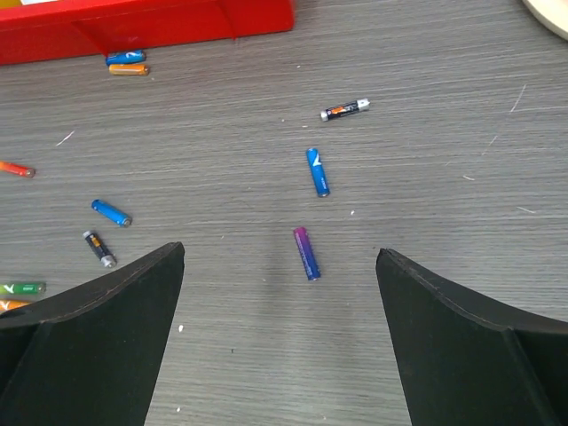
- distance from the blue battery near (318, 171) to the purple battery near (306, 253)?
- 6.8 cm
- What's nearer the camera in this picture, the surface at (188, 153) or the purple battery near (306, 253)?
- The purple battery near (306, 253)
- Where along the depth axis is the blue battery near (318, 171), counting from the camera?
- 28.9 cm
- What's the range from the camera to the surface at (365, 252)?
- 27.5 cm
